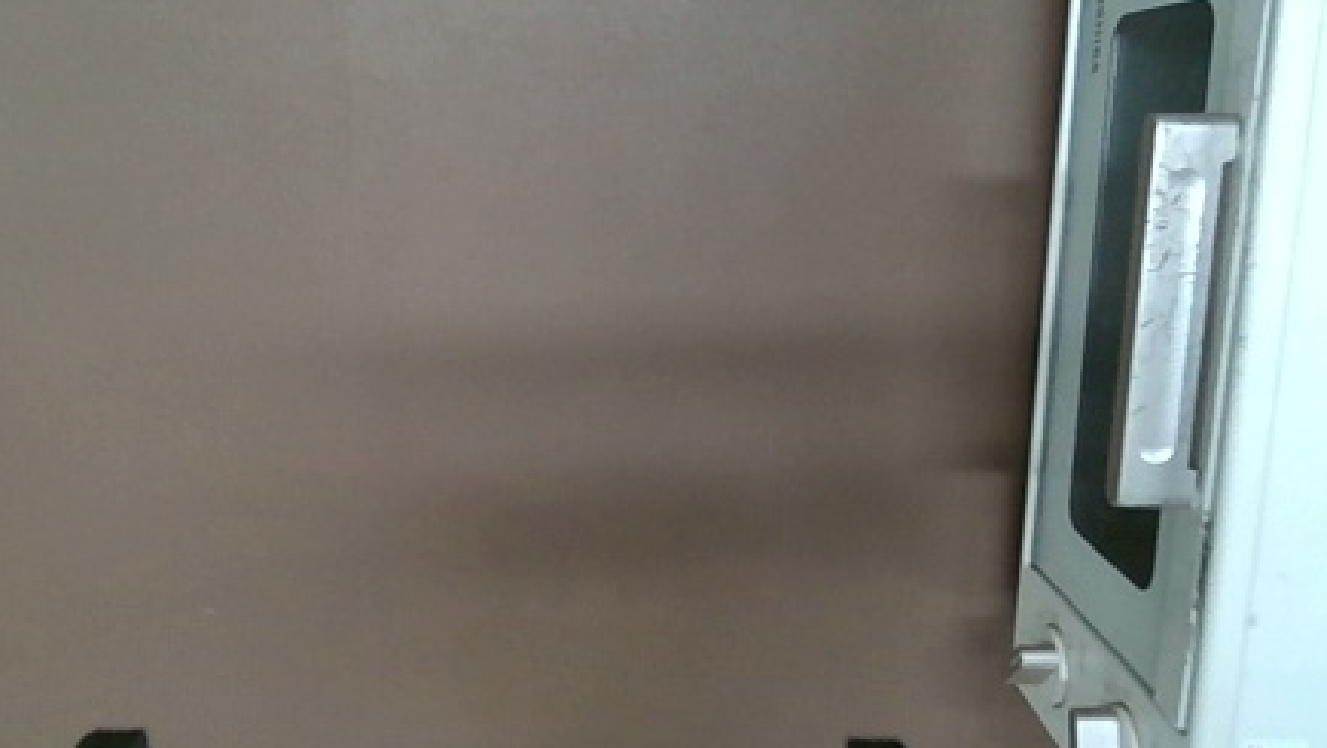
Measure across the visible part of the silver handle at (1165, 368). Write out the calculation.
True span ≈ 13.0 cm
Endpoints: (1151, 505), (1193, 117)
Span in the image = √((1193 − 1151)² + (505 − 117)²) = 390 px
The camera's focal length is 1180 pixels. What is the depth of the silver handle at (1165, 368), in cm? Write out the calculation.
Depth = focal length × true span ÷ span in the image = 1180 × 13.0 ÷ 390 = 39.3 cm
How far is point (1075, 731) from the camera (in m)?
0.41
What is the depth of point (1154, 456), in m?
0.39
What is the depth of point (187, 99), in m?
0.57
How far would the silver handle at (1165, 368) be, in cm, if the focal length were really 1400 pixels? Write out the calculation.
Depth = focal length × true span ÷ span in the image = 1400 × 13.0 ÷ 390 = 46.7 cm
